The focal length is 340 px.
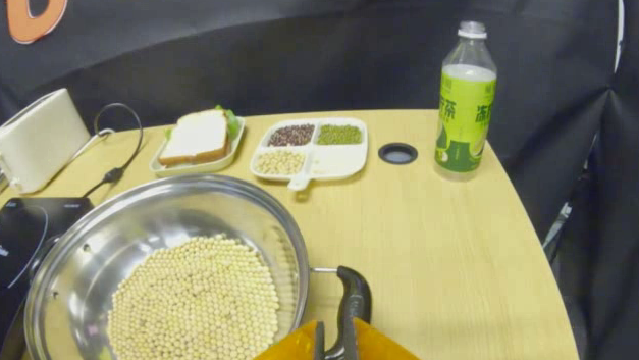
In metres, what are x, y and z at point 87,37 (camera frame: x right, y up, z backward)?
(-0.578, 0.414, -0.592)

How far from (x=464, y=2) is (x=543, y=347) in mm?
680

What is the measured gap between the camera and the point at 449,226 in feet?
1.118

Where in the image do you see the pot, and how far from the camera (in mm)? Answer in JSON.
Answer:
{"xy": [175, 293], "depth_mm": 292}

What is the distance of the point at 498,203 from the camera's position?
35.8cm

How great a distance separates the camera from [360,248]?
0.333 metres

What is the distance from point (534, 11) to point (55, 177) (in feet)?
3.646

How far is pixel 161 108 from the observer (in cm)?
72.5

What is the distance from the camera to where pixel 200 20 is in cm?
59.4

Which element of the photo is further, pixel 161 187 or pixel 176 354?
pixel 161 187

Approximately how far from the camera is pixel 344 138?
19.61 inches

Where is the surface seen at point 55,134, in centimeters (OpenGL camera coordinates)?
(-57.9, 12.6, -54.5)

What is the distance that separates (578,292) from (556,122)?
60.5 cm

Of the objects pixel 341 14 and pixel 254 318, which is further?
pixel 341 14

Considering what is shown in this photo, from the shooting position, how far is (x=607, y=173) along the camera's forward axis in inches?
23.56

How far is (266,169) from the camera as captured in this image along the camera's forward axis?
0.447 meters

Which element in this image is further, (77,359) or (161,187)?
(161,187)

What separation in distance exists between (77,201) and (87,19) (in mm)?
568
